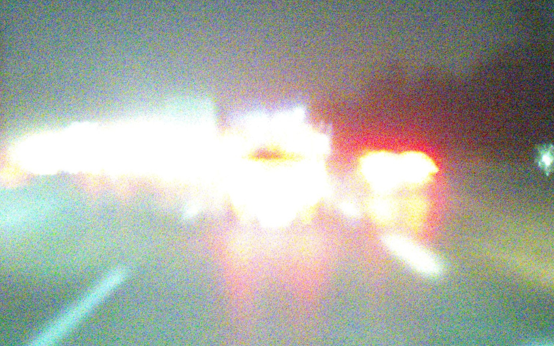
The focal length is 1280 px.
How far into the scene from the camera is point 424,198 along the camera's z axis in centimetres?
3790

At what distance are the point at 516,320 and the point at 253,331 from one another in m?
2.39

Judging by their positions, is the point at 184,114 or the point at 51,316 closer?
the point at 51,316

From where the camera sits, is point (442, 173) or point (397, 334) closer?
point (397, 334)

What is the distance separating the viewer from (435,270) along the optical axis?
1605cm

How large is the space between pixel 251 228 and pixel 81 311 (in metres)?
9.76

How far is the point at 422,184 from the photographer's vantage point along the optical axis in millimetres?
37923

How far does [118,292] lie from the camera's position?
43.9 ft

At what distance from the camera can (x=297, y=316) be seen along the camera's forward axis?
1168 centimetres

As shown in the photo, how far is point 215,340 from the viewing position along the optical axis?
34.0 ft

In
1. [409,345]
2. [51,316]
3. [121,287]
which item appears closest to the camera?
[409,345]

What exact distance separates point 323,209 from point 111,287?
811 cm

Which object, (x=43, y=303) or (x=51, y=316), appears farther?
(x=43, y=303)

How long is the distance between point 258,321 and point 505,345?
7.69 ft

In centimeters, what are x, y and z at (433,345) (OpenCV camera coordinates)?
(123, 134, 998)

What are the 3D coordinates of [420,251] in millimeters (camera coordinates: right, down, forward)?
(2066, 1131, 18364)

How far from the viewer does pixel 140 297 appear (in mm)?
13035

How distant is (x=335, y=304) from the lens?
12.5 metres

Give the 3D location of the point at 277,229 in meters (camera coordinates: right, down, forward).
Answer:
(0.00, 0.94, 21.48)

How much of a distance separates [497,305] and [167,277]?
169 inches

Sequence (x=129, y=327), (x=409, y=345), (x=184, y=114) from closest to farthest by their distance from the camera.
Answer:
1. (x=409, y=345)
2. (x=129, y=327)
3. (x=184, y=114)

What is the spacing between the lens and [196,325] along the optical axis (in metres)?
11.1

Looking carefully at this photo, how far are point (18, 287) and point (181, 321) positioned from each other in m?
3.55
